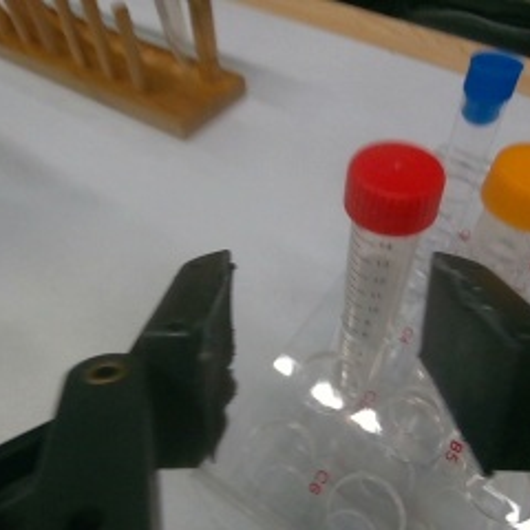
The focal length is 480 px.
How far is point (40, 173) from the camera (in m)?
0.295
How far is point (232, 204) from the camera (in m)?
0.276
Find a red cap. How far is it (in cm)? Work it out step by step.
Pixel: (394, 184)
Endpoints: (348, 179), (441, 198)
Span in the image = √((441 − 348)² + (198 − 179)²) = 95 px
Real span ≈ 1.9 cm
Distance from the camera = focal length × real span / span in the image = 480 × 1.9 / 95 = 9.6 cm
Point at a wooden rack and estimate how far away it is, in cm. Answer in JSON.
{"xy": [171, 91], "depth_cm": 32.4}
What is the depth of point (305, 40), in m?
0.398
